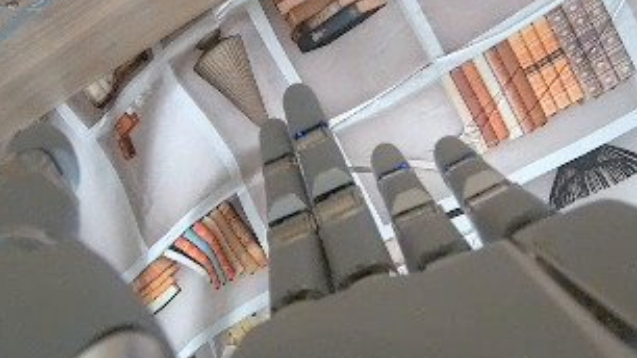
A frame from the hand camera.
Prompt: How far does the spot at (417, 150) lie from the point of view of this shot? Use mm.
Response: About 600 millimetres from the camera.

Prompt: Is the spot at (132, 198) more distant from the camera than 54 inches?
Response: No

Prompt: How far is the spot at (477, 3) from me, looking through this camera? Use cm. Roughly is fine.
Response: The depth is 55 centimetres.

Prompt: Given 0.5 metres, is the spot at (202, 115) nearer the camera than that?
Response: No

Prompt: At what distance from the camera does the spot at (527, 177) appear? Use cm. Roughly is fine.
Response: Its depth is about 58 centimetres.

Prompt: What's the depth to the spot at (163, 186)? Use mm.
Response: Approximately 689 millimetres.

